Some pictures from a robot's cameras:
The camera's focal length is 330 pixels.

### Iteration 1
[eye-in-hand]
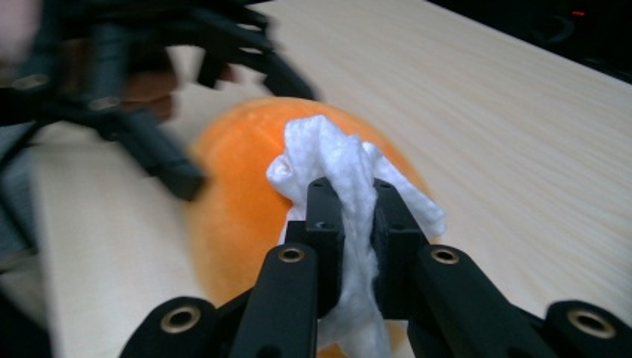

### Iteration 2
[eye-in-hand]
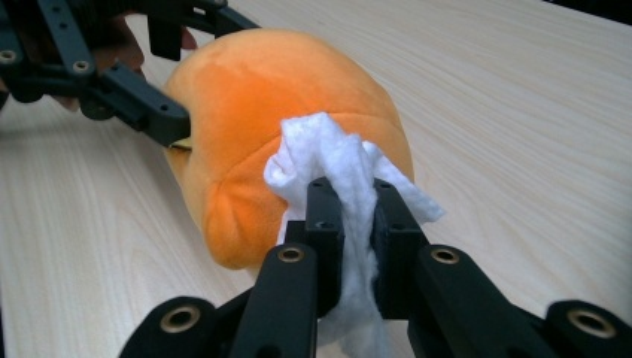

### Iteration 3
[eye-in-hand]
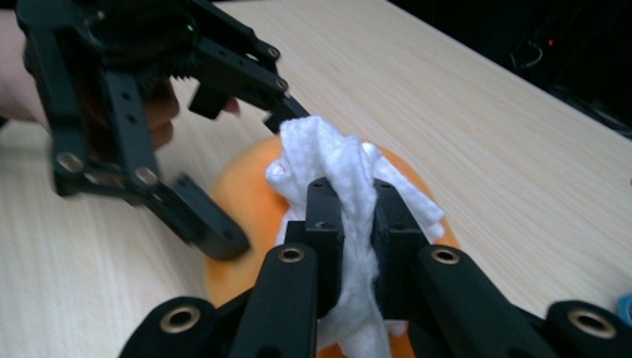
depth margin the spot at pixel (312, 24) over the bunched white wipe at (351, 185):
398 millimetres
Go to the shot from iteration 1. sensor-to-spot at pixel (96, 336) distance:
177 millimetres
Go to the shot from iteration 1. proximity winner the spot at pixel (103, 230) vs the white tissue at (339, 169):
The white tissue at (339, 169)
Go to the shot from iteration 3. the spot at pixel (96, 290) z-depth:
187 millimetres
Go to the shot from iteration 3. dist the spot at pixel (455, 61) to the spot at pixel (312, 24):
220 millimetres
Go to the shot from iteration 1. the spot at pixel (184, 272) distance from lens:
205 millimetres
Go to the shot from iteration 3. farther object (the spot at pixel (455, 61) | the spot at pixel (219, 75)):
The spot at pixel (455, 61)
